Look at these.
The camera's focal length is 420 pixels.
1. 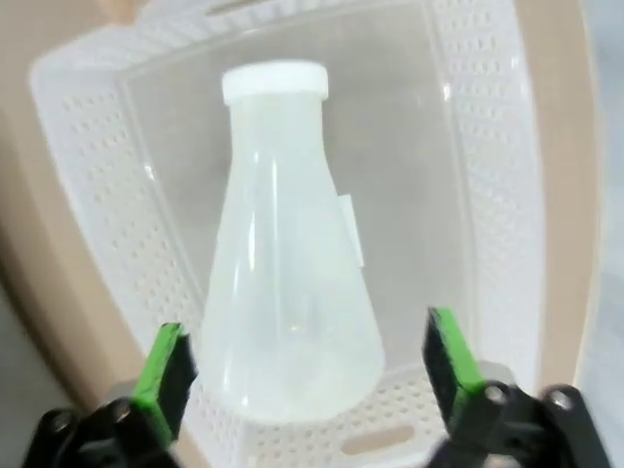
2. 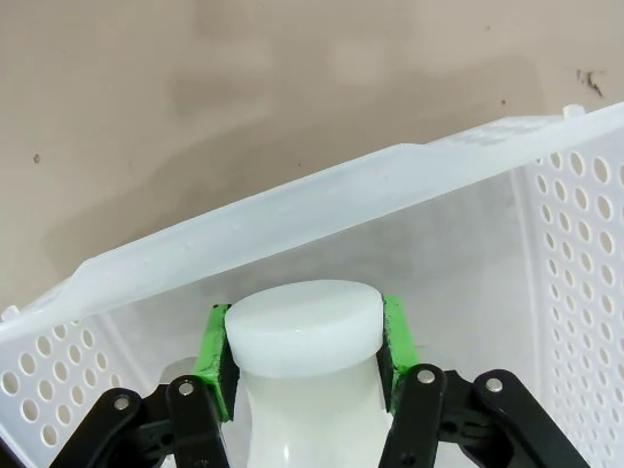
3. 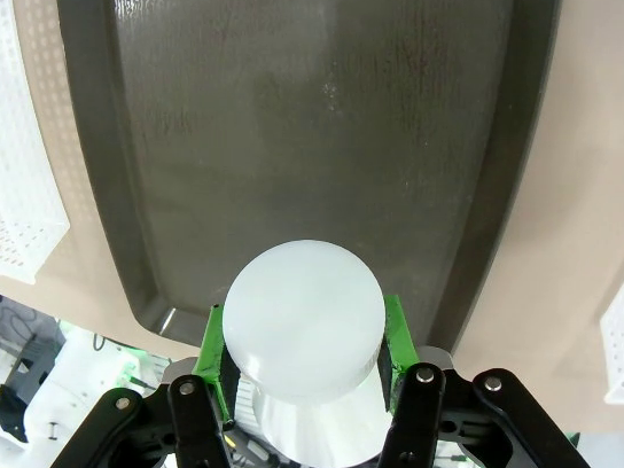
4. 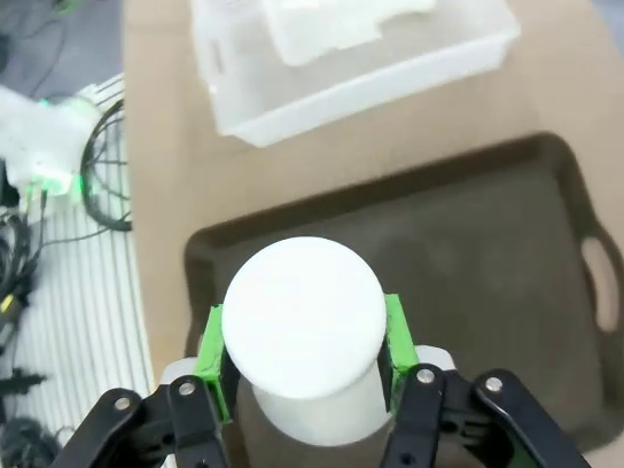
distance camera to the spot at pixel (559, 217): 0.331 meters
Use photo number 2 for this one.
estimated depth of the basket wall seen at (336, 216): 0.077 meters
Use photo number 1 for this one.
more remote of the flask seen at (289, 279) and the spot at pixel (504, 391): The flask seen at (289, 279)
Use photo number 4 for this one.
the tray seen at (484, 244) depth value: 0.348 meters
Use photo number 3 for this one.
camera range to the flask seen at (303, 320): 0.124 meters
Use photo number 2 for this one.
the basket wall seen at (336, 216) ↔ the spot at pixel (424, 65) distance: 0.092 meters
